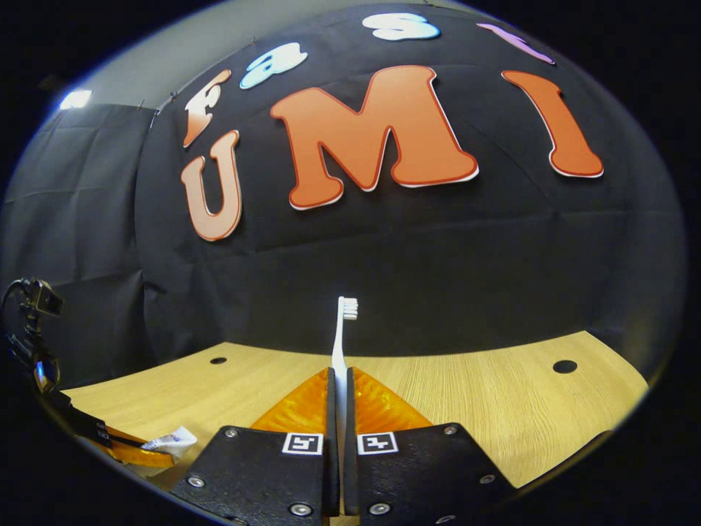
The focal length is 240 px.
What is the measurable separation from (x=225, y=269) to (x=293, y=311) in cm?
20.6

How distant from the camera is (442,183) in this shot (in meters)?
0.30

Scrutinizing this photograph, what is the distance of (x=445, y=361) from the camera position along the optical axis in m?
0.37

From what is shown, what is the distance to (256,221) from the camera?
0.43 metres

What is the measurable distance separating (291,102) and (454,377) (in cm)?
61.7

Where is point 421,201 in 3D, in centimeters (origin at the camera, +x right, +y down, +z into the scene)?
(10.6, -10.2, 32.4)

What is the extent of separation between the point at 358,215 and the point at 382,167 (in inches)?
3.73

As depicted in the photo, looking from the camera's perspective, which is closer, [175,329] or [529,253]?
[529,253]

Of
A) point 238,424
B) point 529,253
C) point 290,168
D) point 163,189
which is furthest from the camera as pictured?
point 163,189

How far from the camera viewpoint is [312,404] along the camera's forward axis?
9.3cm

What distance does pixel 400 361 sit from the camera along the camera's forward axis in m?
0.41

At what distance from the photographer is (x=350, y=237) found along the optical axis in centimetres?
37.8

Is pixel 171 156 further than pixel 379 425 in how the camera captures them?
Yes

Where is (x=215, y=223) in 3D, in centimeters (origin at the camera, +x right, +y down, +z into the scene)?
(-30.9, -10.7, 47.0)

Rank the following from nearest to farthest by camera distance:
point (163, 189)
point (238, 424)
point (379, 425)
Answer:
point (379, 425) < point (238, 424) < point (163, 189)

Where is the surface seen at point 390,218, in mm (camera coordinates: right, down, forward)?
(61, -78, 348)

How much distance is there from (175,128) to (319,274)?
0.73 meters

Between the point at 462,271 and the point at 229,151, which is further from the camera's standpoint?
the point at 229,151

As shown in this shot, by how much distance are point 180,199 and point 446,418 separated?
2.544 ft

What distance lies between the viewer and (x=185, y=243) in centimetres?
51.8

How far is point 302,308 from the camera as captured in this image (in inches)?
17.99

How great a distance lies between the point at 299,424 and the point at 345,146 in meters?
0.38

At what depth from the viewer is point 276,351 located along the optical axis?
526 millimetres
